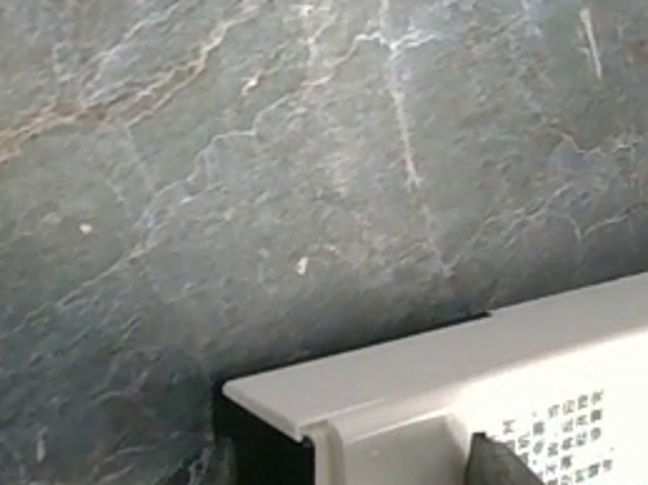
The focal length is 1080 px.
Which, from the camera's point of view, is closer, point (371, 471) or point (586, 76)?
point (371, 471)

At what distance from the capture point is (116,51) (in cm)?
13.4

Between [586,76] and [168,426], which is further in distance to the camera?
[586,76]

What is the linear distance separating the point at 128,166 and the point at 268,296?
0.095 feet

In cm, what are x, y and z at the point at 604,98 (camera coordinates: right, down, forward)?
(4.9, -2.5, 18.7)

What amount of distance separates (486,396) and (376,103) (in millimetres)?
45

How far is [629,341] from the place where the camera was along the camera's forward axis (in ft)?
0.533

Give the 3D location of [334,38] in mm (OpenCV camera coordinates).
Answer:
(2, -28, 152)

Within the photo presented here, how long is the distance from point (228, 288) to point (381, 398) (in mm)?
26

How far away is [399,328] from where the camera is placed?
0.171m

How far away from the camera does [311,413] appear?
140 millimetres

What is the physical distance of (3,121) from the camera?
128mm

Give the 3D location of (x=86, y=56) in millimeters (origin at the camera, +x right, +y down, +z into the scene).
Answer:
(-28, -22, 132)

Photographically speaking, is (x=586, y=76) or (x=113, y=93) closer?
(x=113, y=93)

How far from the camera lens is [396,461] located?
0.142 metres

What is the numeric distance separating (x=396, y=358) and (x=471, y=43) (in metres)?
0.050

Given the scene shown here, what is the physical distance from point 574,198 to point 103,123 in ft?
0.290

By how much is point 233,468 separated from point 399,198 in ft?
0.165

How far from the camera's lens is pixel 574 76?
0.182 meters

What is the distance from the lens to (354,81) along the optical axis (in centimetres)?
15.6

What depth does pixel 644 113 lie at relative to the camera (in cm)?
19.5
